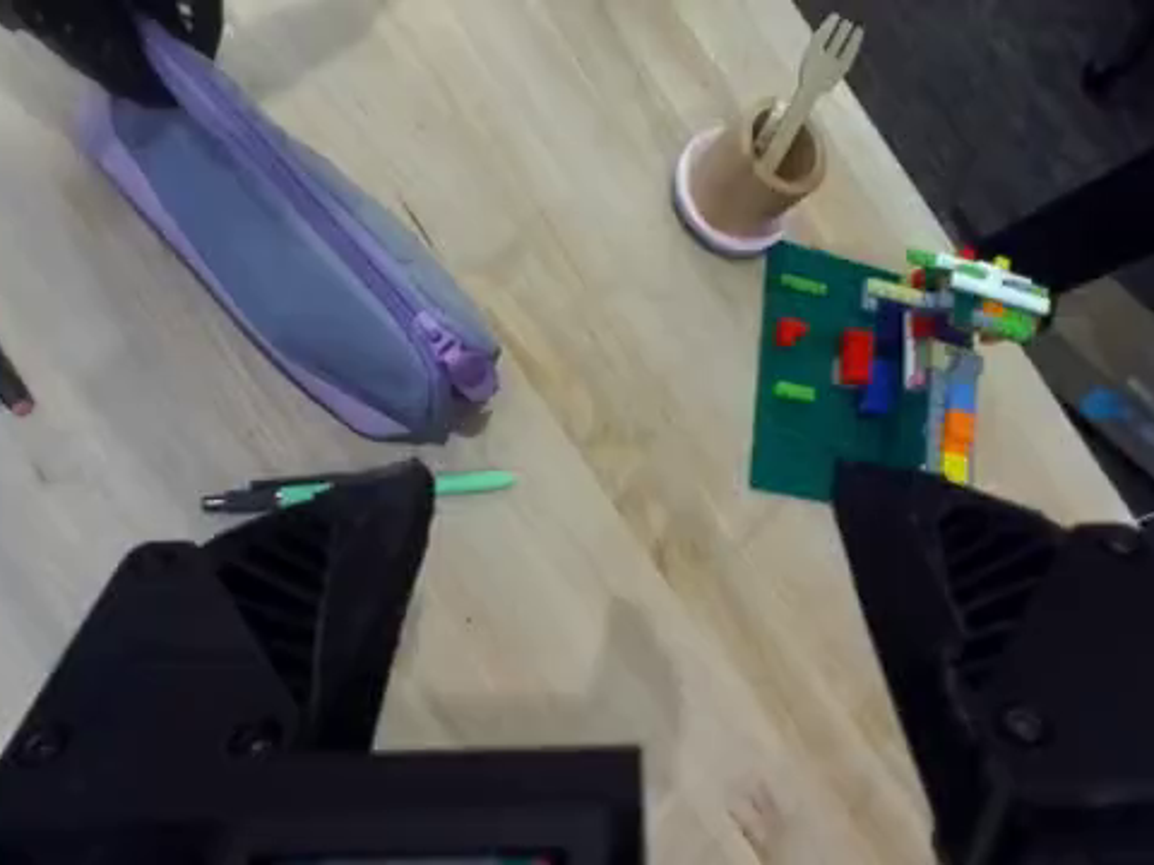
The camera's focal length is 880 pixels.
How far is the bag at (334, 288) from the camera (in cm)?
38.9
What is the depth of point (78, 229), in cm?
41.1
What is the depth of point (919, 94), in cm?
181.2
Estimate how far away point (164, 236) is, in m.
0.41
